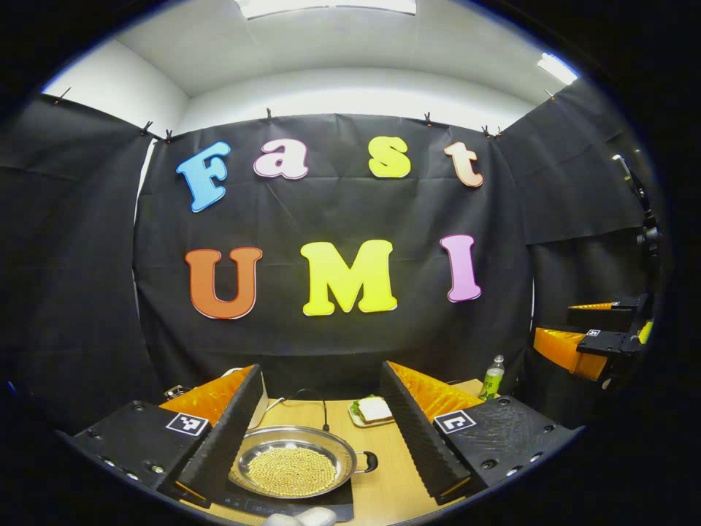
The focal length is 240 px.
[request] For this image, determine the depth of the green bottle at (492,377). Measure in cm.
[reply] 51.7
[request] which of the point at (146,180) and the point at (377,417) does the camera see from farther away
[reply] point at (146,180)
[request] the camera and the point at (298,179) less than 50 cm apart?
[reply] no
